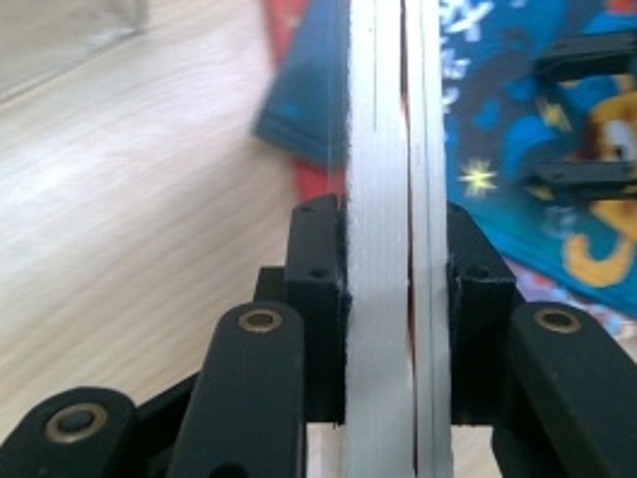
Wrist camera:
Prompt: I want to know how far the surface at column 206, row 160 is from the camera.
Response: 234 mm

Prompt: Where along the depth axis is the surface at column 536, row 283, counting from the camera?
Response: 249 mm

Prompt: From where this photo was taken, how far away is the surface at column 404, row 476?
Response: 80 mm

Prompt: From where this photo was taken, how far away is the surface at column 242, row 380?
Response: 62 mm

